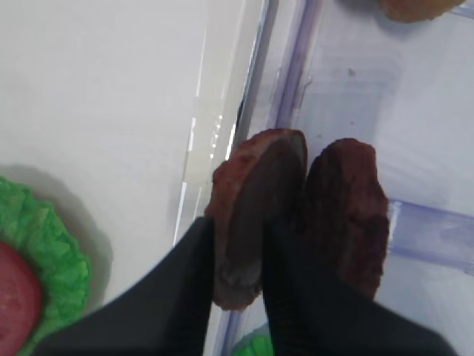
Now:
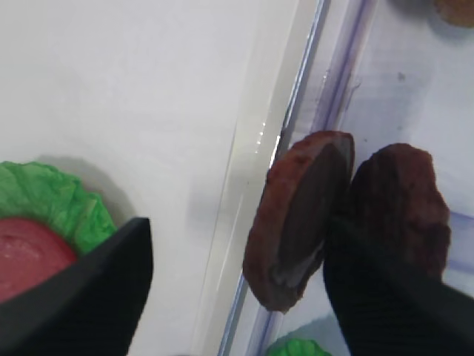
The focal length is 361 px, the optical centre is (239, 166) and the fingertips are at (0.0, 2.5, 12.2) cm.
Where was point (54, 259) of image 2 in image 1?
[6, 272]
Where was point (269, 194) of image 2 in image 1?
[215, 194]
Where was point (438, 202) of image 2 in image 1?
[378, 194]
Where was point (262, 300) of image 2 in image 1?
[215, 300]
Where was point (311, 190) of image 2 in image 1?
[259, 186]
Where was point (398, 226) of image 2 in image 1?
[341, 220]
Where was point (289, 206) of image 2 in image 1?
[234, 206]
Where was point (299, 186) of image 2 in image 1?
[244, 185]
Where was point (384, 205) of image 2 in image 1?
[332, 199]
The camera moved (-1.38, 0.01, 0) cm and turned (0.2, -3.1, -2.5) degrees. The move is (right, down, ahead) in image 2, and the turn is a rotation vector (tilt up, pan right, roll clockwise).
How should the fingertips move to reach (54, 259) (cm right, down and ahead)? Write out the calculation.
In image 1: (6, 272)
Lens distortion: small
With the camera's turn undone = (6, 272) rotated by (-0.2, 3.1, 2.5) degrees = (28, 260)
Shift in x = 28 − 54 = -26 px
Pixels from centre = 28 − 239 = -211 px
Depth = (focal length × move right − pixels from centre × move ahead) / shift = (361 × (-1.38) − (-211) × 0) / (-26) = (-498.18 − 0) / (-26) = -498.18 / (-26) = 19.2 cm
Right of the camera = (x − centre x) × depth / focal length = (54 − 239) × 19.2 / 361 = -9.8 cm
Down from the camera = (y − centre y) × depth / focal length = (259 − 166) × 19.2 / 361 = 4.9 cm
Offset = (right, down, depth) − fingertips = (-9.8, 4.9, 19.2) − (0.0, 2.5, 12.2) = (-9.8, 2.4, 7.0) cm
If I closed now, would that point be between the fingertips? no
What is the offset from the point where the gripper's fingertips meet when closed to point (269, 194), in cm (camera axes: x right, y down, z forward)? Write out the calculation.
In image 1: (215, 194)
Lens distortion: small
With the camera's turn undone = (215, 194) rotated by (-0.2, 3.1, 2.5) degrees = (233, 195)
Shift in x = 233 − 269 = -36 px
Pixels from centre = 233 − 239 = -6 px
Depth = (focal length × move right − pixels from centre × move ahead) / shift = (361 × (-1.38) − (-6) × 0) / (-36) = (-498.18 − 0) / (-36) = -498.18 / (-36) = 13.8 cm
Right of the camera = (x − centre x) × depth / focal length = (269 − 239) × 13.8 / 361 = 1.1 cm
Down from the camera = (y − centre y) × depth / focal length = (194 − 166) × 13.8 / 361 = 1.1 cm
Offset = (right, down, depth) − fingertips = (1.1, 1.1, 13.8) − (0.0, 2.5, 12.2) = (1.1, -1.4, 1.6) cm
If I closed now, would that point be between the fingertips? no
